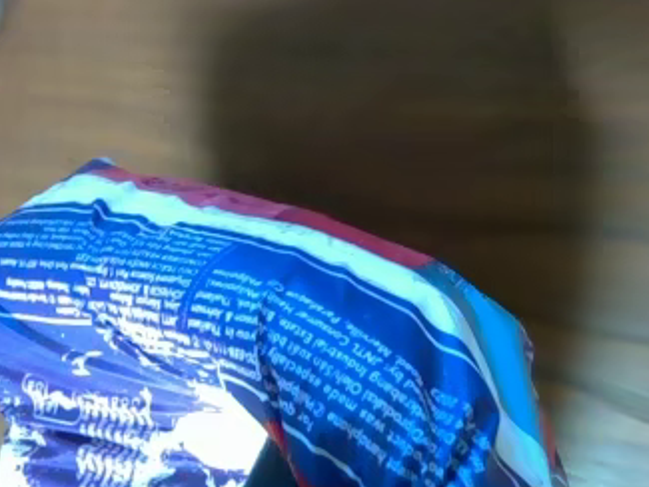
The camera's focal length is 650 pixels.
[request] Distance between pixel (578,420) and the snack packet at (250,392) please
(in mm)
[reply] 107 millimeters.
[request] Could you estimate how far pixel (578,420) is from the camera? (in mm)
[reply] 160 millimeters.
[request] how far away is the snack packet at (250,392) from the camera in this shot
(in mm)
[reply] 86 millimeters.
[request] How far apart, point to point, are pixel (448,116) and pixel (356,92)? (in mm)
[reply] 23 millimeters.
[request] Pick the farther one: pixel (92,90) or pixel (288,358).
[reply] Pixel (92,90).
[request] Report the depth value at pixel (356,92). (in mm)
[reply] 155 millimeters.
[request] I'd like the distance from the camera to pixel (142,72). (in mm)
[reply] 174 millimeters.
